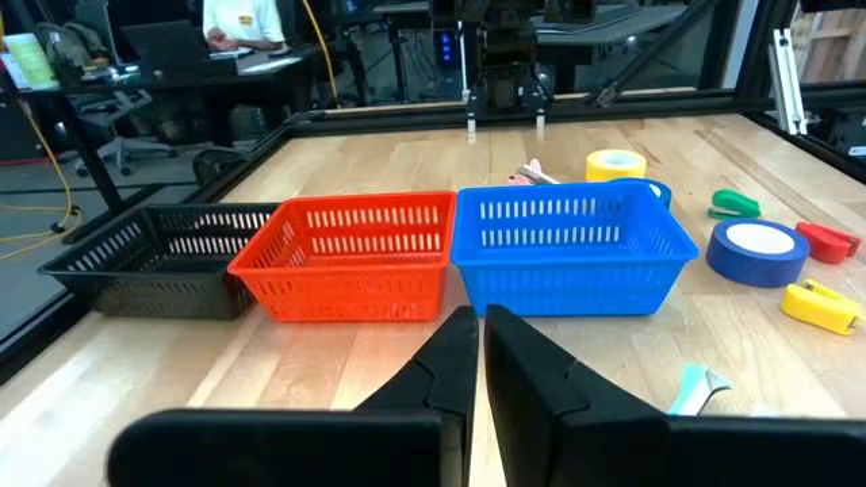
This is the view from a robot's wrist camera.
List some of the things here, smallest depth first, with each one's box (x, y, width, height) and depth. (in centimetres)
- yellow stapler: [781, 279, 82, 56]; 28.5 cm
- blue tape roll: [706, 219, 105, 69]; 32.3 cm
- red clamp: [796, 222, 65, 42]; 33.5 cm
- blue plastic basket: [452, 183, 246, 134]; 38.2 cm
- green clamp: [708, 189, 52, 30]; 40.1 cm
- red plastic basket: [229, 192, 227, 130]; 40.2 cm
- black plastic basket: [39, 204, 238, 115]; 42.4 cm
- black laptop: [122, 20, 115, 56]; 198.2 cm
- office chair: [72, 0, 105, 177]; 315.7 cm

